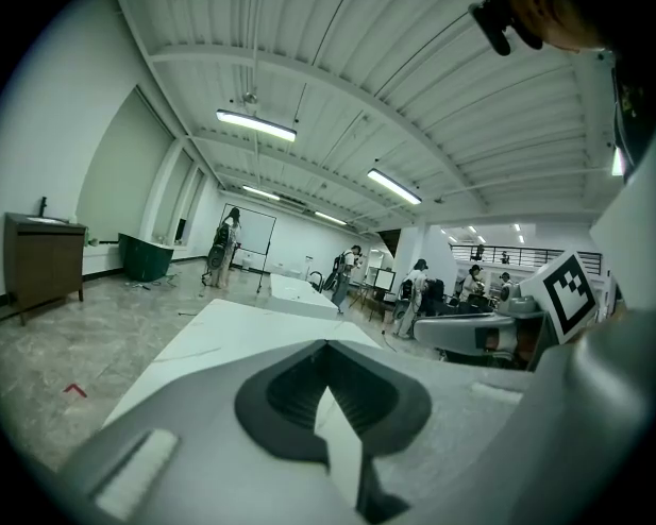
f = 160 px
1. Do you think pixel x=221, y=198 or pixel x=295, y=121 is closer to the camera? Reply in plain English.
Pixel x=295, y=121 sits closer.
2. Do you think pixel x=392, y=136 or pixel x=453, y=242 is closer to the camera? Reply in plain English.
Pixel x=392, y=136 sits closer.
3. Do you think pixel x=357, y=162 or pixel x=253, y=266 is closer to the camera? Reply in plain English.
Pixel x=357, y=162 sits closer.
